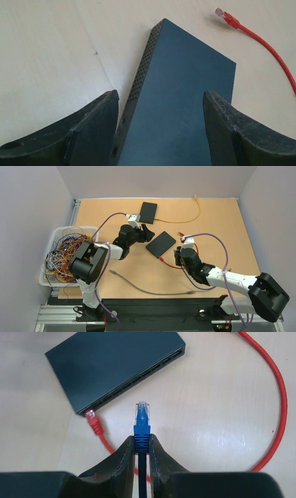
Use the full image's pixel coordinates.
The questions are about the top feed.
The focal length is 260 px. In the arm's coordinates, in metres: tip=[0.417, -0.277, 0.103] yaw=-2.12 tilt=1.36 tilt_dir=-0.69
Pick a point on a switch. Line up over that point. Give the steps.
Switch: at (182, 116)
Spot straight below the gripper: (110, 122)
Error right in the picture ~ 0.056 m
Error up in the picture ~ 0.008 m
Picture right, in the arm's axes = (cos(yaw), sin(yaw)) = (cos(-2.12), sin(-2.12)) = (-0.522, -0.853)
Picture up, in the arm's axes = (-sin(yaw), cos(yaw)) = (0.853, -0.522)
Move = error right * picture right + error up * picture up = 0.056 * (-0.522, -0.853) + 0.008 * (0.853, -0.522) = (-0.022, -0.052) m
Goal = tip + move = (0.417, -0.277) + (-0.022, -0.052) = (0.395, -0.329) m
Distance to move = sqrt((-0.022)**2 + (-0.052)**2) = 0.056 m
Lined up before the move (within 0.02 m)? 0.056 >= 0.02, so no
